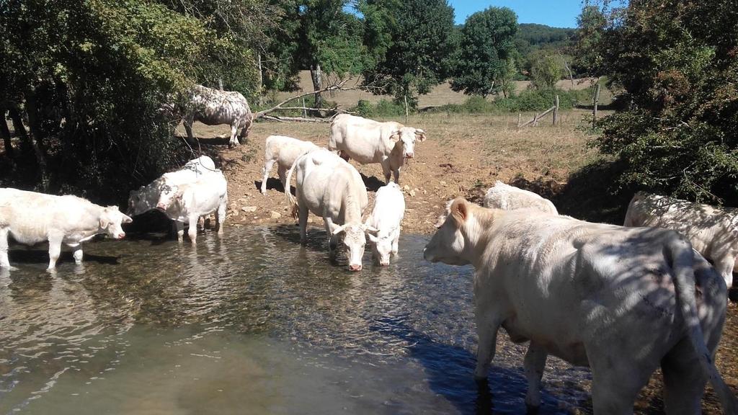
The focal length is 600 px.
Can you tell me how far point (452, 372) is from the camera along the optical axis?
281 inches

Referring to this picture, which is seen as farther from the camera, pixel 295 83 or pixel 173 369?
pixel 295 83

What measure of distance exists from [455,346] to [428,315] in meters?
1.25

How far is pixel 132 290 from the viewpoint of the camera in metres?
10.5

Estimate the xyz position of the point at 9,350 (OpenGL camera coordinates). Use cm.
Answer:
(-466, -185, -777)

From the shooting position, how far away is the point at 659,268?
427 cm

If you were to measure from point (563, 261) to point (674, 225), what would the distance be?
697cm

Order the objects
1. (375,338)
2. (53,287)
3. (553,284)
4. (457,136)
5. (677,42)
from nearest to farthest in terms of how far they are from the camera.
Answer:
(553,284) < (375,338) < (53,287) < (677,42) < (457,136)

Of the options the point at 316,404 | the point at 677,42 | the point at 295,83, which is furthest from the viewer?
the point at 295,83

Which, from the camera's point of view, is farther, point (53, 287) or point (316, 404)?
point (53, 287)

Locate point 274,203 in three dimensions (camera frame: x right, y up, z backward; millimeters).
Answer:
(-2830, 118, -17906)

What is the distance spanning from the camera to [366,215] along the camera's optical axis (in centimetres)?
1612

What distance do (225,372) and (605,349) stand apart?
180 inches

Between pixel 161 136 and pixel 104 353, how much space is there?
29.7ft

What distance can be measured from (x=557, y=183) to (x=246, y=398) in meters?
13.1

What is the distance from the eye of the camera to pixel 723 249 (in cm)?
1008

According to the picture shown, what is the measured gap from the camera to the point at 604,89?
64688 millimetres

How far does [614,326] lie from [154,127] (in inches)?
532

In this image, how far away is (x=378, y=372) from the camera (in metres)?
7.20

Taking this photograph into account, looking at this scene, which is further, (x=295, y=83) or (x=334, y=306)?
(x=295, y=83)

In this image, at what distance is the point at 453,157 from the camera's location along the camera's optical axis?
20812 millimetres

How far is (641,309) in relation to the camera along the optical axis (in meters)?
4.20

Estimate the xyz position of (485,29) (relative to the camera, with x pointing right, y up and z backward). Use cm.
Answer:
(1315, 2015, -6775)
